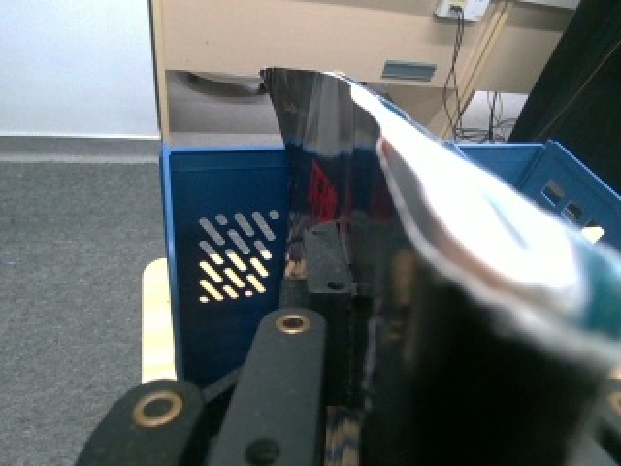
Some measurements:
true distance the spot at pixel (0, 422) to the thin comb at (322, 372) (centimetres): not visible
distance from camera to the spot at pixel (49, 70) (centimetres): 132
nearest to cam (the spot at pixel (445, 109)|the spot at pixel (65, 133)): spot at pixel (65, 133)
